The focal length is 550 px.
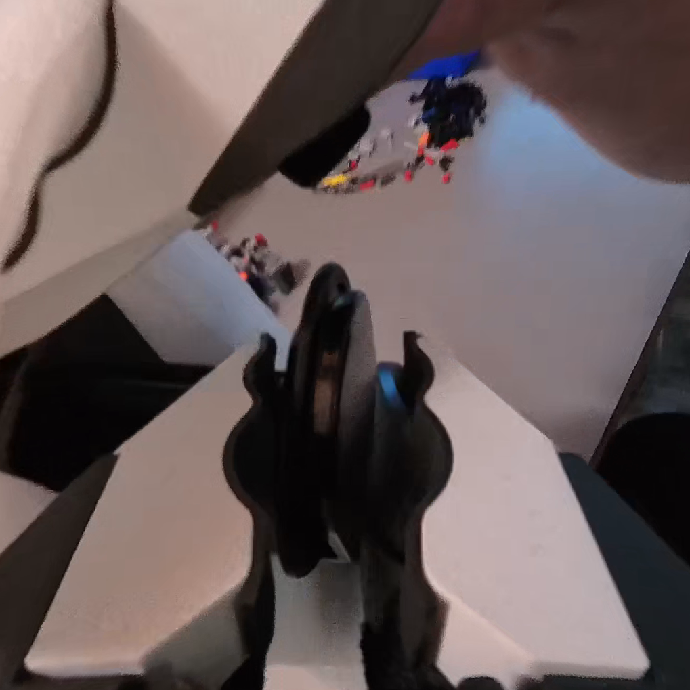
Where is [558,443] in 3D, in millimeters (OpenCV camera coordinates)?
(138, 66, 348)

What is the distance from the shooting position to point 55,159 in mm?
94

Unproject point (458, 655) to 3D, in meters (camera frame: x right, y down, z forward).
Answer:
(0.014, 0.039, 0.065)

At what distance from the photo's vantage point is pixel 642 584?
6.8 centimetres

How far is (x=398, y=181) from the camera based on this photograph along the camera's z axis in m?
0.593

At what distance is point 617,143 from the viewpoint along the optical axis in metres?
0.241

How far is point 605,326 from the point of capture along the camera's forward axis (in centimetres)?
39.4

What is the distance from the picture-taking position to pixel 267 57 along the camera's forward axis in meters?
0.088

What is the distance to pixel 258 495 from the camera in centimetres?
10.6

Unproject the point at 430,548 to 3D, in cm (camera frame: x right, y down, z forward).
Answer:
(1.2, 2.9, 7.3)

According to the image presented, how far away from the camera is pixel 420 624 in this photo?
0.069 meters

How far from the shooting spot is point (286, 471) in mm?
113
